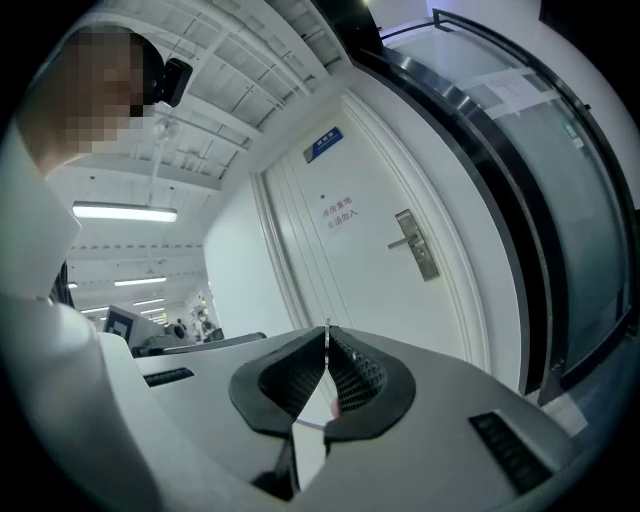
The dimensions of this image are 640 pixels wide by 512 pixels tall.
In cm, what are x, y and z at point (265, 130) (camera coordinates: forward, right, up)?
(116.8, -56.0, 119.5)

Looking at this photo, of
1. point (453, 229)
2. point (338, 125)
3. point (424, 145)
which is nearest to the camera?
point (453, 229)

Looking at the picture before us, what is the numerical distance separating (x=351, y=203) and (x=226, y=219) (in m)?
1.357

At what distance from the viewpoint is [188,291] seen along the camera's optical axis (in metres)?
3.043

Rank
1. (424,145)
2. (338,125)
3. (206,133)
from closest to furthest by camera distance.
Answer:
1. (424,145)
2. (338,125)
3. (206,133)

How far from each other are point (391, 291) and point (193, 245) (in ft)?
11.738

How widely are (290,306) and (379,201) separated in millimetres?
797

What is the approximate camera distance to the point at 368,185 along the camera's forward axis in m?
0.725

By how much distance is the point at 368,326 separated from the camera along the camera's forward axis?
71.8cm

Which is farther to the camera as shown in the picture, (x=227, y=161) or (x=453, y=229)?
(x=227, y=161)

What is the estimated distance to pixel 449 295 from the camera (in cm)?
52.8

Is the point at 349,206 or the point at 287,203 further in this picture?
the point at 287,203

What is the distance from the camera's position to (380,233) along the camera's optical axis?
2.288 feet

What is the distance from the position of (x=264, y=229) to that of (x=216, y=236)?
0.989 metres

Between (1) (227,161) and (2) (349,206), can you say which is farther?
(1) (227,161)

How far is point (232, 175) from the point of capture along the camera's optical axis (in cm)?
143.3

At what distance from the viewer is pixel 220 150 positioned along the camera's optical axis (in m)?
1.263

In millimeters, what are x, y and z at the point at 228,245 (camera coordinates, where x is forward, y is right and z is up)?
(1389, -966, 85)

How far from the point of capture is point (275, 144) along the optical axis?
1.067m

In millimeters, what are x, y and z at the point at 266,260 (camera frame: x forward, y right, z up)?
(1060, -415, -49)

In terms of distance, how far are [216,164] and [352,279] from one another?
193.7cm

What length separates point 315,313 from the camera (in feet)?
2.904

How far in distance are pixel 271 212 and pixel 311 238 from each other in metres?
0.424
